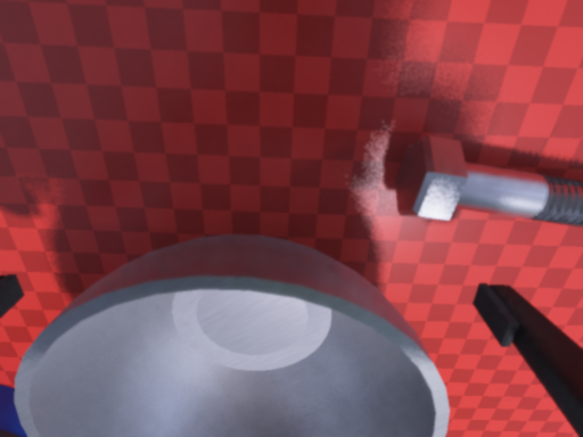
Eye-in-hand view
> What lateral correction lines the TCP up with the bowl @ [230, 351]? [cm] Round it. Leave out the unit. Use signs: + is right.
-1
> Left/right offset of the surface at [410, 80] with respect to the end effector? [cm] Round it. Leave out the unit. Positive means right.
4
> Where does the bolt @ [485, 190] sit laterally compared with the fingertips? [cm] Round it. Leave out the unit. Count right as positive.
6
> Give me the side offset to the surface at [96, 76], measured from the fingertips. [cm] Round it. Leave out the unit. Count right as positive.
-4
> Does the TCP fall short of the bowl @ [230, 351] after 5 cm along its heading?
no
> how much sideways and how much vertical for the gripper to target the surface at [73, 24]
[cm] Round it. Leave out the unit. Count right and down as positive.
(-4, -6)
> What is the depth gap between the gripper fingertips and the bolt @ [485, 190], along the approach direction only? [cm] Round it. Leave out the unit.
1
